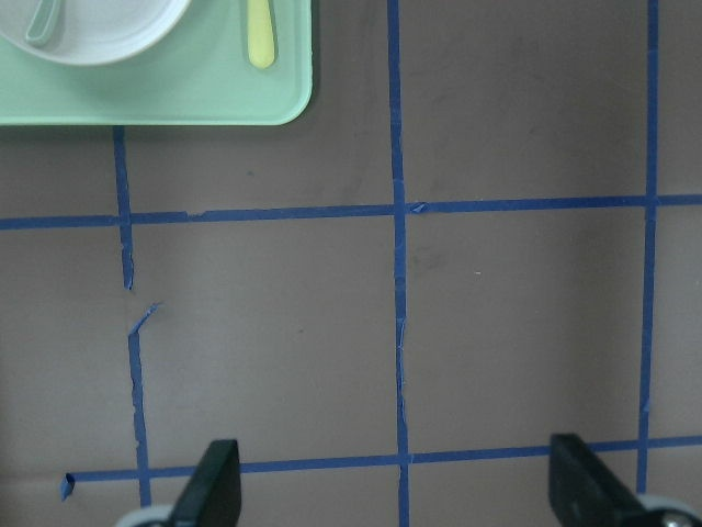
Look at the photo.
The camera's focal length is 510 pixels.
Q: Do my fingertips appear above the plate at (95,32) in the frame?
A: No.
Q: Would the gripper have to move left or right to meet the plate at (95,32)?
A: To line up with the plate at (95,32), the gripper must shift left.
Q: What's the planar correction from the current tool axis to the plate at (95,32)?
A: The alignment correction needed for the plate at (95,32) in gripper coordinates is 0.233 m to the left and 0.226 m up.
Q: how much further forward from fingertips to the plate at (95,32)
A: Depth-wise, along the approach, the plate at (95,32) lies in front of the fingers by 0.292 m.
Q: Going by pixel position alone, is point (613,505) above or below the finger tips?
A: In the shot, point (613,505) is below the finger tips.
